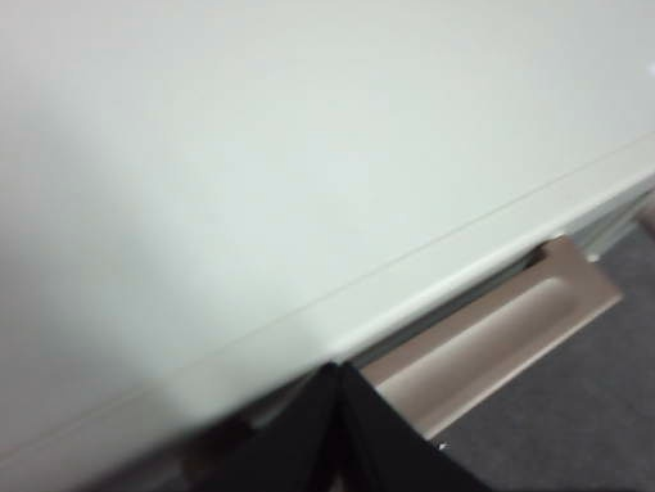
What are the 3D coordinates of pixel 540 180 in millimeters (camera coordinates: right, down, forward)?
(63, -19, 173)

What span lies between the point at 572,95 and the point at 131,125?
141 millimetres

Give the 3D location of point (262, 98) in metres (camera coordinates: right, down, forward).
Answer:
(-0.018, -0.041, 0.165)

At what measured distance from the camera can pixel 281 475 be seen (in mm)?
83

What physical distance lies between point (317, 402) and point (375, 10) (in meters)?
0.140

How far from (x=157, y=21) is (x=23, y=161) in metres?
0.060

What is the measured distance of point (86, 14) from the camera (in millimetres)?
168

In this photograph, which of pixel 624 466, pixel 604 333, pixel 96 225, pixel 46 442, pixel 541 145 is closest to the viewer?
pixel 46 442

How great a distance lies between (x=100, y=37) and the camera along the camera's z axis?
0.540 feet

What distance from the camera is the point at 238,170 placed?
0.151 meters

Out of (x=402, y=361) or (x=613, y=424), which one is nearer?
(x=402, y=361)

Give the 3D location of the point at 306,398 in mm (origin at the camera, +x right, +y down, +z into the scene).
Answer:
(-4, 29, 110)

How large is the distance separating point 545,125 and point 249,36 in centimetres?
9.6

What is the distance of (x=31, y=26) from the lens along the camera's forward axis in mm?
162

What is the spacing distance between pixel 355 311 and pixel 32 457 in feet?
0.235

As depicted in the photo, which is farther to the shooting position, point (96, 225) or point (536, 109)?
point (536, 109)

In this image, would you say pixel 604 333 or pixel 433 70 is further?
pixel 604 333

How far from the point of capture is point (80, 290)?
12.6cm

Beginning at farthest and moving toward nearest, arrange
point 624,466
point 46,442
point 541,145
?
point 624,466 > point 541,145 > point 46,442

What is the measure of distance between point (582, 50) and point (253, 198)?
0.141 metres

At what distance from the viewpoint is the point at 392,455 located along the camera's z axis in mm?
87

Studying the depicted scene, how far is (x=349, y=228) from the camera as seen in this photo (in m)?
0.149

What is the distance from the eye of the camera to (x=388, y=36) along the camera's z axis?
19.1cm
